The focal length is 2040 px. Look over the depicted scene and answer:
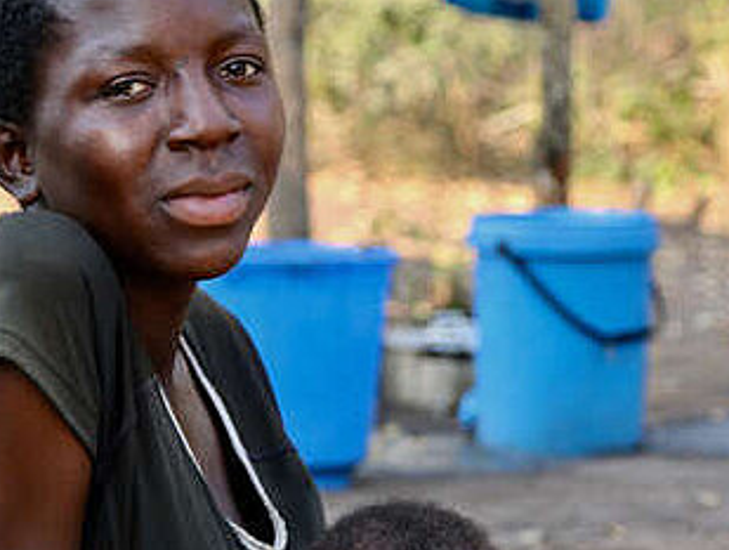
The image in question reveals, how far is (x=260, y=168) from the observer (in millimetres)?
1927

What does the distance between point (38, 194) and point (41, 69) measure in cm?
12

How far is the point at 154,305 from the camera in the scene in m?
1.95

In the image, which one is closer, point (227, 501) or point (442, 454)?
point (227, 501)

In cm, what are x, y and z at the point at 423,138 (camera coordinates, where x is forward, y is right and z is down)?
(1513, 43, -100)

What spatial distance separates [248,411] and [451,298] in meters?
6.64

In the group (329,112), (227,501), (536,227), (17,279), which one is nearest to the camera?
(17,279)

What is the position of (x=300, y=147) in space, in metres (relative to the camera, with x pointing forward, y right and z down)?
(7.02, -0.22, -0.44)

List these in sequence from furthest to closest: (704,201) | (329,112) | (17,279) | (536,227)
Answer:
(329,112) > (704,201) > (536,227) > (17,279)

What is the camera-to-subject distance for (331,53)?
14468mm

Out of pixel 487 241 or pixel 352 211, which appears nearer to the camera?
pixel 487 241

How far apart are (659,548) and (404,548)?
3847mm

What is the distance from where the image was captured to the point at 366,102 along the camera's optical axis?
48.5ft

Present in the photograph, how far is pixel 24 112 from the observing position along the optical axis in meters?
1.88

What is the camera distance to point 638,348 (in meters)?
7.18

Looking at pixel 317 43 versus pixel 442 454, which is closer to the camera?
pixel 442 454

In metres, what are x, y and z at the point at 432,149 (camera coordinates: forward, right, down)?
(15.15, 0.50, -0.92)

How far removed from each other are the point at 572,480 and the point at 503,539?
0.98 metres

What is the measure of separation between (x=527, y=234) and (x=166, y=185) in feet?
16.8

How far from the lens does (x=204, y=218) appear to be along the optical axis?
73.2 inches

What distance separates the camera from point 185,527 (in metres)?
1.83

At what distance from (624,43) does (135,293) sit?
14121 millimetres

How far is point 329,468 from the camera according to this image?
6.27 m
